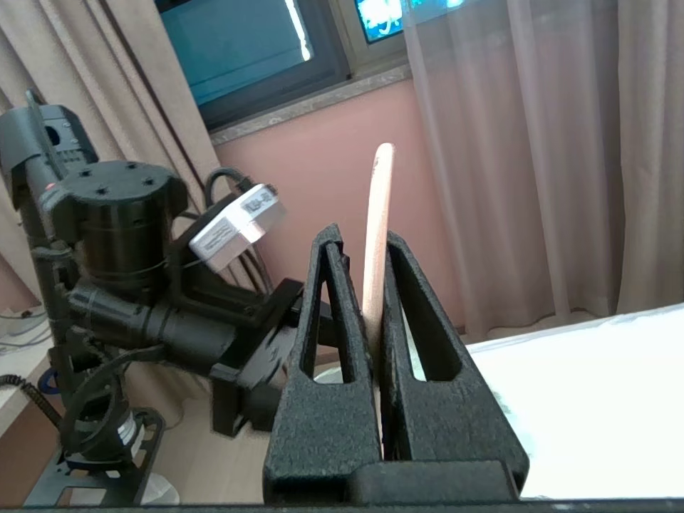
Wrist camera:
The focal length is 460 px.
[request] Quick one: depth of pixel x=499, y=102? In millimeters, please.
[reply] Looks like 1410 mm.
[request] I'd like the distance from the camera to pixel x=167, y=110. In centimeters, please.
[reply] Depth: 133.9 cm.
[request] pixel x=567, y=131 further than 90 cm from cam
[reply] yes
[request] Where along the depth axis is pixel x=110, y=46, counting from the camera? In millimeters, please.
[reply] It's about 1237 mm away.
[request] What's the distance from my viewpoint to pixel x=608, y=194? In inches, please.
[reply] That's 61.7 in.
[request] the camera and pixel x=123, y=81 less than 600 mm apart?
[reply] no
